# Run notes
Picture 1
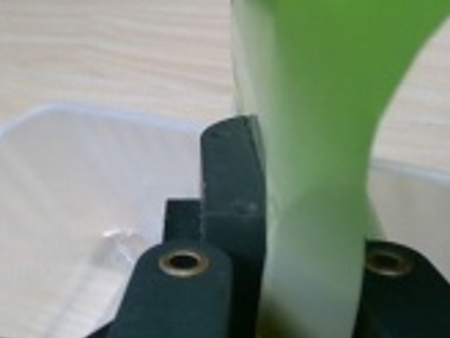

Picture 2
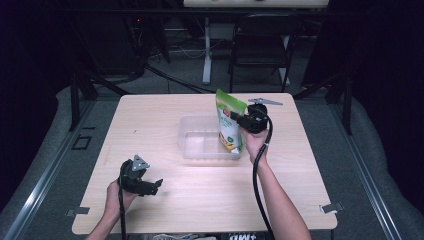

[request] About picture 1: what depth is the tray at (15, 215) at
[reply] ~0.289 m
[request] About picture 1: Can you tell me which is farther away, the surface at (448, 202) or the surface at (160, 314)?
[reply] the surface at (448, 202)
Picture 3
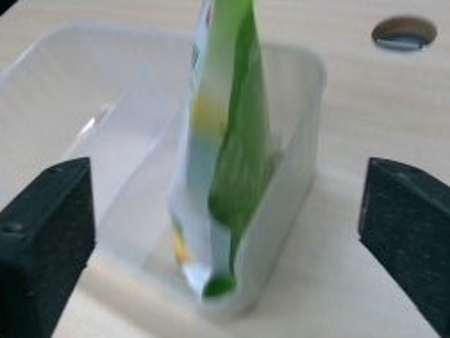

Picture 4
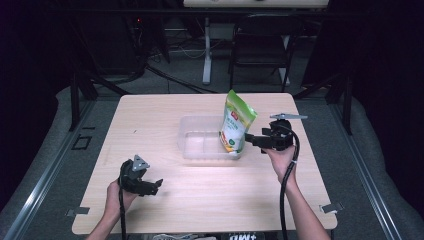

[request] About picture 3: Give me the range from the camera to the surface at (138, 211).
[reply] ~0.250 m
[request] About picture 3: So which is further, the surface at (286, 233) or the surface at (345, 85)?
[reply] the surface at (345, 85)
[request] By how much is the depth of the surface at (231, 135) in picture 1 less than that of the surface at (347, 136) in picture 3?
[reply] 0.192 m
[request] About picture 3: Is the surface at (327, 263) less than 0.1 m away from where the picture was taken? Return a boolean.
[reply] false
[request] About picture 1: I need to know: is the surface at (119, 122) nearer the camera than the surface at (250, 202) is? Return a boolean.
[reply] false
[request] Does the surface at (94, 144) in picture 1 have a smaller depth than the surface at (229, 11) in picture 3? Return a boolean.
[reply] false
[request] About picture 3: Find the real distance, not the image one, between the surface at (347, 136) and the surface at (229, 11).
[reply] ~0.220 m
